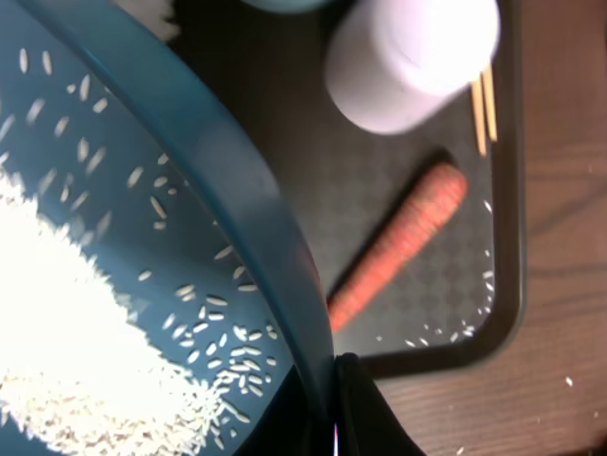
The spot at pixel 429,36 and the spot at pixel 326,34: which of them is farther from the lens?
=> The spot at pixel 326,34.
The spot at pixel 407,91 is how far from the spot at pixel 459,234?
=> Approximately 12.1cm.
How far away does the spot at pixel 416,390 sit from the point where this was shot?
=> Approximately 27.8cm.
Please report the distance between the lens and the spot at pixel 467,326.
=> Approximately 27.3cm.
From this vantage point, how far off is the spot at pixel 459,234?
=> Approximately 26.4cm.
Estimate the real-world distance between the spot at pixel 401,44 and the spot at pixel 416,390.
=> Approximately 22.1cm.
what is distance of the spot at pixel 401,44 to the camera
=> Approximately 16.8cm.
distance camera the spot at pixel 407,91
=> Approximately 17.9cm.
